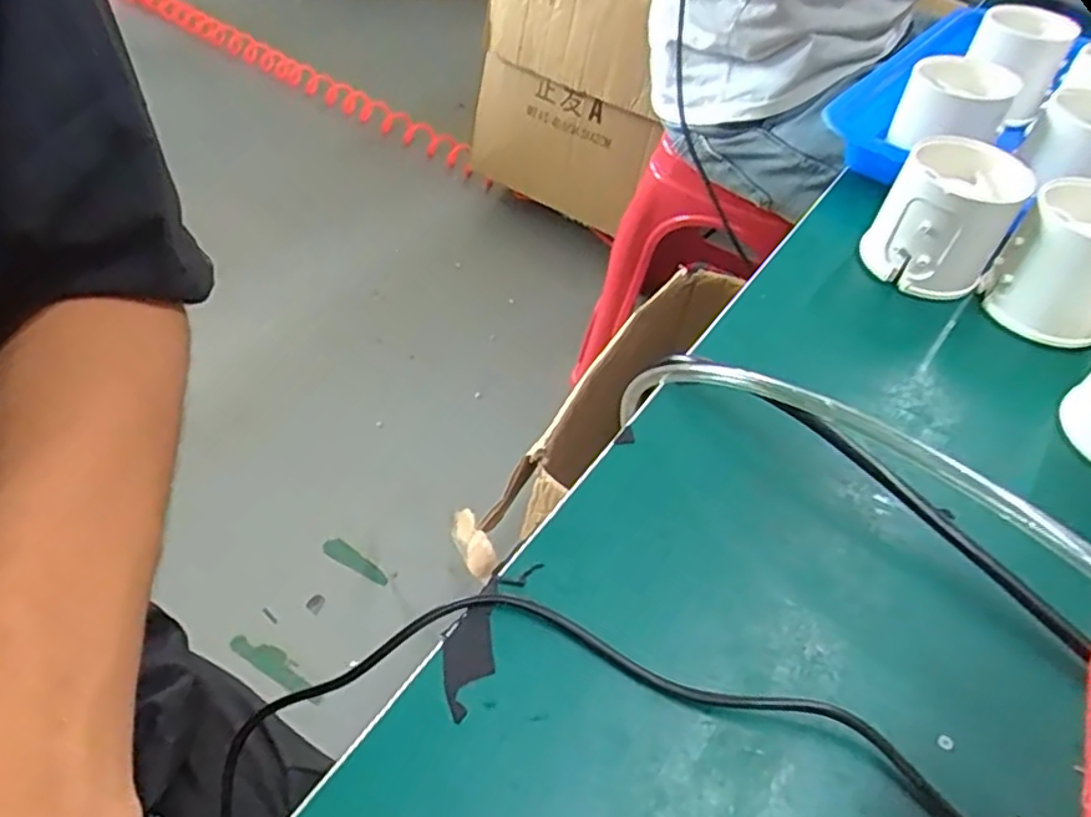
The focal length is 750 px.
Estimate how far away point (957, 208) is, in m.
0.32
